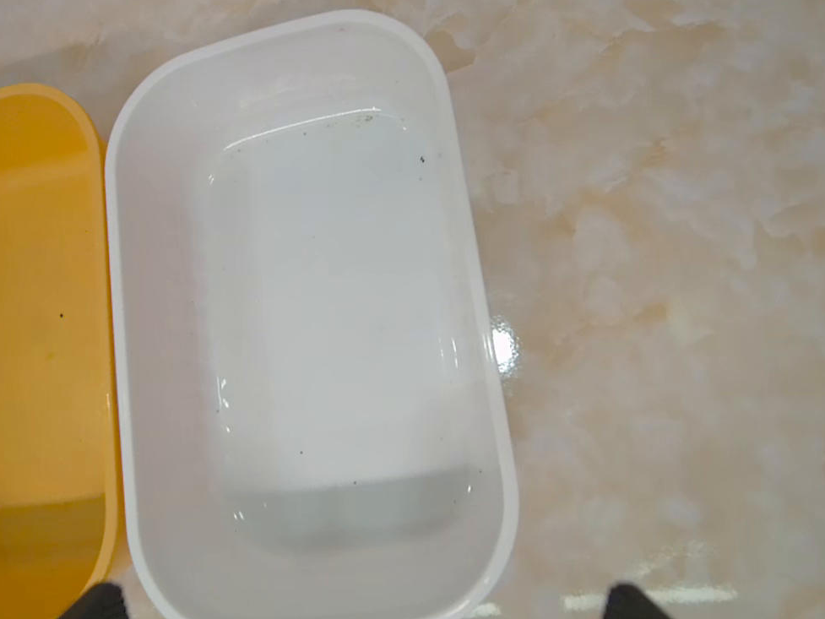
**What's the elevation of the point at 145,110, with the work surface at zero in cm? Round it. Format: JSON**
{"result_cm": 6}

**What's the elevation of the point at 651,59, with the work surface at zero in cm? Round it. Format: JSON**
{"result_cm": 0}

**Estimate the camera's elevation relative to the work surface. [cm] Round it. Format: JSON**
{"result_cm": 29}

